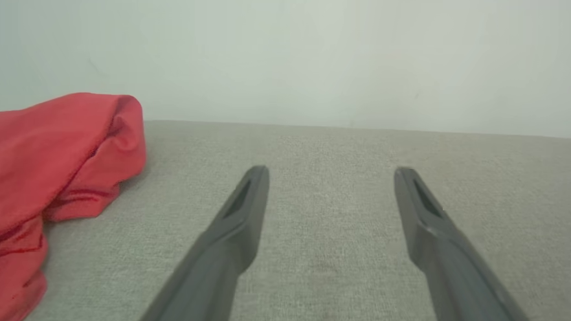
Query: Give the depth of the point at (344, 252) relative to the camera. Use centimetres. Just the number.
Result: 22.3
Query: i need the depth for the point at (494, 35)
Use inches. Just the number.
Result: 20.3
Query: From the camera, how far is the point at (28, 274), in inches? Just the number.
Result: 7.9
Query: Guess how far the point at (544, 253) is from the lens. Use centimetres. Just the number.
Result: 21.8
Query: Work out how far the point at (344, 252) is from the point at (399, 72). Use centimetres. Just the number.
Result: 43.3
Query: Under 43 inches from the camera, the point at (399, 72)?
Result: Yes.
